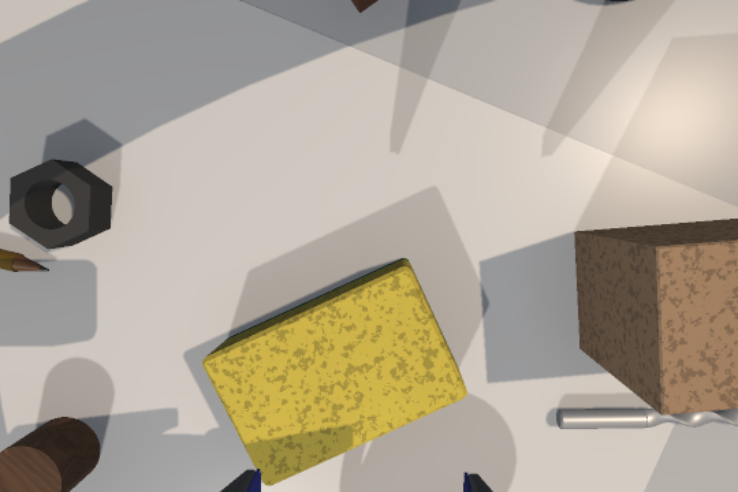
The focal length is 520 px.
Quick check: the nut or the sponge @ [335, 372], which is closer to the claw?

The sponge

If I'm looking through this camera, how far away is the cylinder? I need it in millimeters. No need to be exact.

About 252 mm

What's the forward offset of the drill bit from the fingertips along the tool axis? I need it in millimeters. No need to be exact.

About 103 mm

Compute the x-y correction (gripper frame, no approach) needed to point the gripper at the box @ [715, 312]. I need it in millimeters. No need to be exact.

Right: 132 mm, up: 52 mm

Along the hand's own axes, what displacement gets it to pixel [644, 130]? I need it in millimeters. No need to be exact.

Right: 144 mm, up: 128 mm, forward: 119 mm

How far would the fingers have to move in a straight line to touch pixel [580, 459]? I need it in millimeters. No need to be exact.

About 170 mm

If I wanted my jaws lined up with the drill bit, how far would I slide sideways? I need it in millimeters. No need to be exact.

Right: 146 mm

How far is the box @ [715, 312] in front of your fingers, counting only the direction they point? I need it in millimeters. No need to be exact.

About 26 mm

